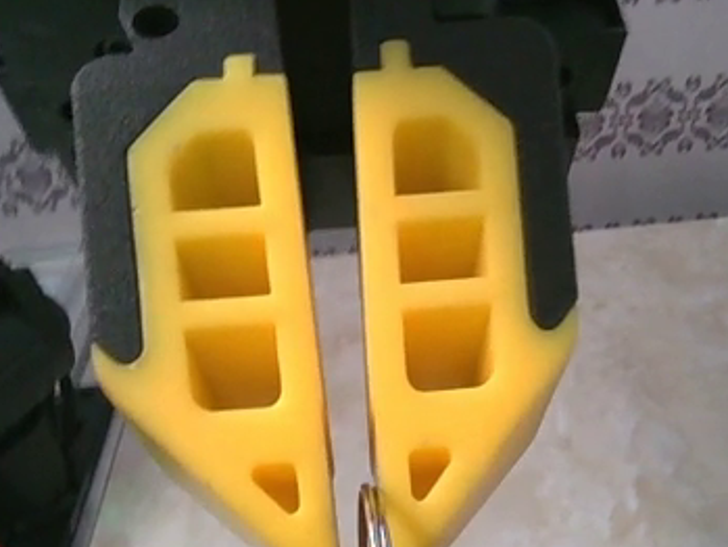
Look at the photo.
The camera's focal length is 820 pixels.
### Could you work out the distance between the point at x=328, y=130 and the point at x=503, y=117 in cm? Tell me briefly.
About 4.6 centimeters.

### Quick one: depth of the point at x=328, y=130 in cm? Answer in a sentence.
The point at x=328, y=130 sits about 14.1 centimeters away.

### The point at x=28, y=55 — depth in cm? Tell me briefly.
Maybe 12.2 centimeters.

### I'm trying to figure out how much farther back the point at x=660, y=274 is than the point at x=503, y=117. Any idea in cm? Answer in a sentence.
The point at x=660, y=274 sits 52.0 centimeters further back.

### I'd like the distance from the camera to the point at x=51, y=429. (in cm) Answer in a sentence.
The depth is 44.8 centimeters.

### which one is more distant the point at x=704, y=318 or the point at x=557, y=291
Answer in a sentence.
The point at x=704, y=318 is further.

